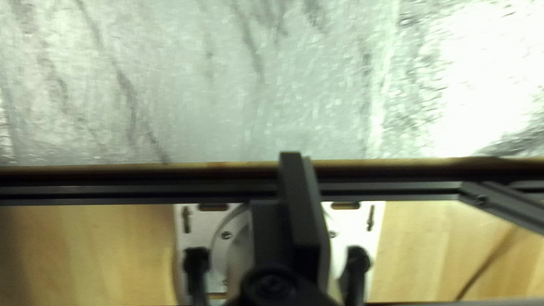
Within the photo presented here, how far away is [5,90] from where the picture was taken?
1.466 feet

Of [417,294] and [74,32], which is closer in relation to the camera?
[74,32]

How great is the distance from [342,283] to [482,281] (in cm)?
14.4

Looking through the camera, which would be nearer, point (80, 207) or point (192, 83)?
point (192, 83)

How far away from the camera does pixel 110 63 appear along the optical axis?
0.444 m

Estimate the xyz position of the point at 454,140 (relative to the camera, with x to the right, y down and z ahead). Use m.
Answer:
(0.151, -0.010, 0.496)

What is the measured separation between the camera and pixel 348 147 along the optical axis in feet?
1.617

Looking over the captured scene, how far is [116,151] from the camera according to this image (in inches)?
18.86

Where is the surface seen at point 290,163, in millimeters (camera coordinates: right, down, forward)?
(4, 3, 140)

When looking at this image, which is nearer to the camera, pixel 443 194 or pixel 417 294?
pixel 443 194

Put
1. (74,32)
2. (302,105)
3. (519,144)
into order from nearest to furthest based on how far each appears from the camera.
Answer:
(74,32) → (302,105) → (519,144)

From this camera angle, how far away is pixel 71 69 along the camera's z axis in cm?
44.3

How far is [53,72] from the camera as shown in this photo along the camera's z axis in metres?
0.443

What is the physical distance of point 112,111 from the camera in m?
0.462

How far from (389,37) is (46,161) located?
0.961 feet

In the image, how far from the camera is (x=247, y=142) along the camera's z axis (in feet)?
1.587

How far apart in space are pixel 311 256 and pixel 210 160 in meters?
0.381

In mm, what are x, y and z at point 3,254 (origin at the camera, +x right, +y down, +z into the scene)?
(-253, 96, 530)

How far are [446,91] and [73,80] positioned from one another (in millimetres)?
292

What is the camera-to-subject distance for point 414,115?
1.584 feet

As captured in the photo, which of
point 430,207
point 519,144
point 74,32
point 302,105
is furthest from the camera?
point 430,207

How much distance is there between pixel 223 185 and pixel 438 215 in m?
0.200

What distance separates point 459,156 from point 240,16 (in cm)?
21.9
